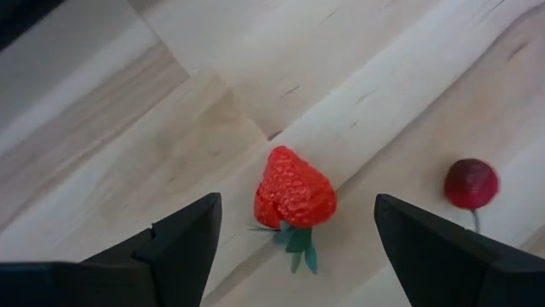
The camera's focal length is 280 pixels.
the spot at pixel (405, 161) or the strawberry at pixel (293, 188) nearer camera:
the strawberry at pixel (293, 188)
closer to viewer the spot at pixel (525, 225) vs the dark cherry at pixel (469, 183):
the dark cherry at pixel (469, 183)
the spot at pixel (215, 159) camera depth:
5.0in
farther from viewpoint the spot at pixel (56, 187) vs the spot at pixel (462, 245):
the spot at pixel (56, 187)
Distance (the strawberry at pixel (293, 188), the spot at pixel (56, 187)):
4.0in
